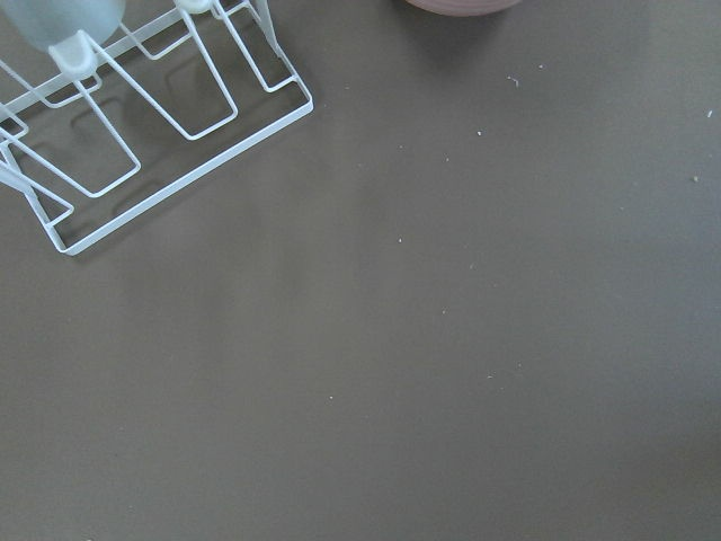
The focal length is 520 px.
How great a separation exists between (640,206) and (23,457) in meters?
0.514

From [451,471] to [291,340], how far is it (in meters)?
0.155

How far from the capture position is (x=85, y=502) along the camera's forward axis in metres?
0.383

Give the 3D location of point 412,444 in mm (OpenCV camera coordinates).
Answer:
(39, 128, 394)

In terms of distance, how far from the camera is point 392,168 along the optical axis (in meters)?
0.424

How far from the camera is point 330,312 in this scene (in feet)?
1.333

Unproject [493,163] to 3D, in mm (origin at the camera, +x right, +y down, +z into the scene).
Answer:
(108, -89, 426)

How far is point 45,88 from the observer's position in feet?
1.364

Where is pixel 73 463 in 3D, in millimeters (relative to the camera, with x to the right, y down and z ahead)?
(-212, 141, 386)

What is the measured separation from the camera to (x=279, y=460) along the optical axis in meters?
0.390

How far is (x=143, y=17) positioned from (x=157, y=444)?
1.131ft

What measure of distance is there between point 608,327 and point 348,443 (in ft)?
0.724

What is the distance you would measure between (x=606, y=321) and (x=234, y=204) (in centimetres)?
30.7

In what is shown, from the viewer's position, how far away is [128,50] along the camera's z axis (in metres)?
0.431

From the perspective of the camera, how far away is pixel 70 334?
40.0 centimetres

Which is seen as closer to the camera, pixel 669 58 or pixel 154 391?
pixel 154 391

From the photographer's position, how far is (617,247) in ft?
1.373

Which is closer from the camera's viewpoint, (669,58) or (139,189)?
(139,189)

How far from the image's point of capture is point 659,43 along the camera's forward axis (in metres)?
0.444

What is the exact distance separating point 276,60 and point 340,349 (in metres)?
0.243

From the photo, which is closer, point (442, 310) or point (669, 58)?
point (442, 310)
